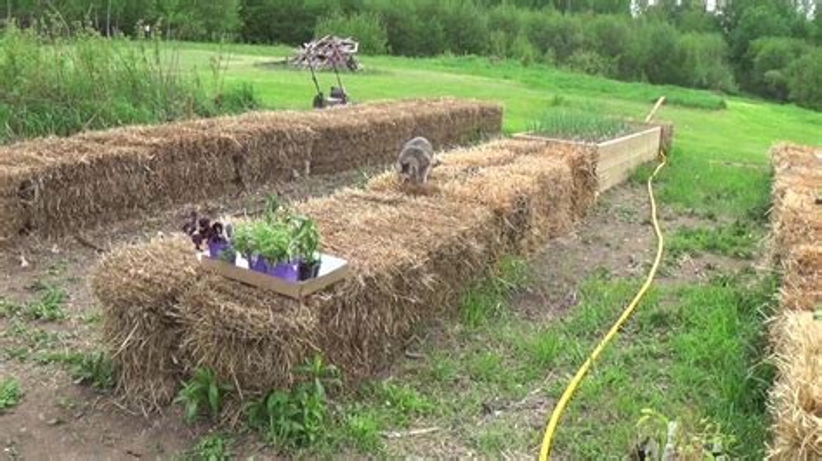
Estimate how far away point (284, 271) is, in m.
3.301
